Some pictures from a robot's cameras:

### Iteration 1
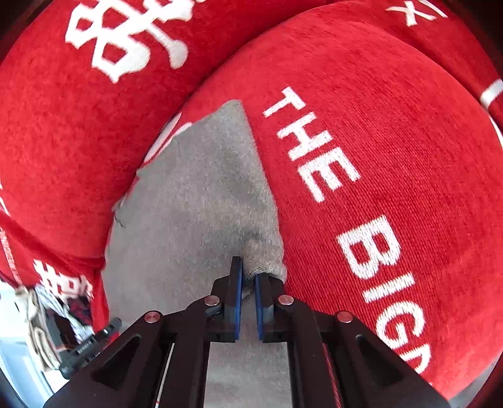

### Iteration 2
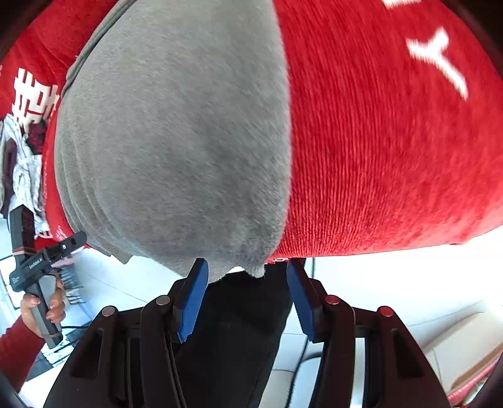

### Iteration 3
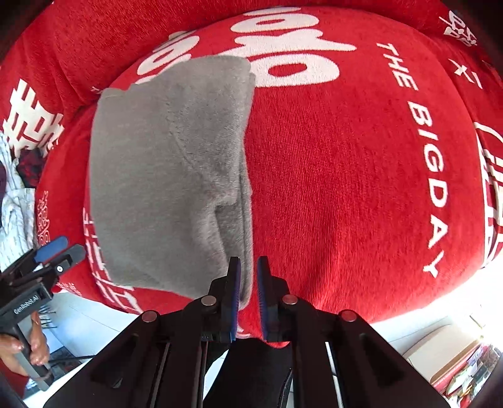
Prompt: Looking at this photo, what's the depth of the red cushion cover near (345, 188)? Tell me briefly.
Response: It's 6.6 inches away.

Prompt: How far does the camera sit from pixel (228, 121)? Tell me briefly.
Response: Somewhere near 5.7 inches.

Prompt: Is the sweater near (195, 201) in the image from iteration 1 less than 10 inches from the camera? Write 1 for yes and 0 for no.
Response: 1

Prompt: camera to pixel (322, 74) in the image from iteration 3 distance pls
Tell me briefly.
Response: Estimated at 6.8 inches.

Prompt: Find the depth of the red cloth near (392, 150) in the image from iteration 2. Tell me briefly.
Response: Its depth is about 2.6 inches.

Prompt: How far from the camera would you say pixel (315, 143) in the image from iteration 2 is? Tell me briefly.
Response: About 2.9 inches from the camera.

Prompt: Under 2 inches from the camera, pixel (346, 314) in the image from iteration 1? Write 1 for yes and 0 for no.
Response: 0

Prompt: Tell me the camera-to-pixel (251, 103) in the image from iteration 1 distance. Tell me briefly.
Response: Somewhere near 6.5 inches.

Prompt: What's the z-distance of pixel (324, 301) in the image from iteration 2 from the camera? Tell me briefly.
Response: Pixel (324, 301) in the image from iteration 2 sits about 3.0 inches away.

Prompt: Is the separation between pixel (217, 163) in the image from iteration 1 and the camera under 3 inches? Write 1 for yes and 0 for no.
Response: 0

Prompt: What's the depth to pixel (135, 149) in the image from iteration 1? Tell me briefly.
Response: 9.6 inches from the camera.

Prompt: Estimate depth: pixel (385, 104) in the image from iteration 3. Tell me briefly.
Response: The camera is 6.0 inches from pixel (385, 104) in the image from iteration 3.

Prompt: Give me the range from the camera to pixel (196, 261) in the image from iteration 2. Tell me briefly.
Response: I'd estimate 4.6 inches.

